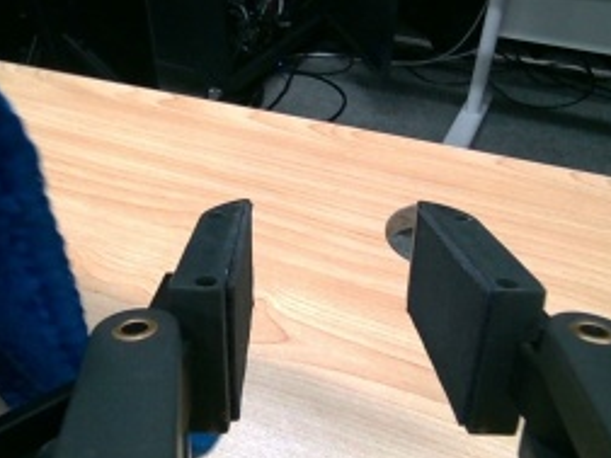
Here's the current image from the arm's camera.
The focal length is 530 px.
Of the spot at <156, 255> and the spot at <515, 364>, the shallower in depth is the spot at <515, 364>.
The straight-line distance between the spot at <207, 408> and the spot at <498, 313> is 4.5 centimeters.
The estimated depth of the spot at <289, 447> from the camera is 19.5 centimeters.
A straight line from the spot at <505, 236> to the spot at <289, 447> would be 15.7 centimeters long.
Out of the spot at <340, 219> and the spot at <207, 408>, closest to the camera is the spot at <207, 408>.
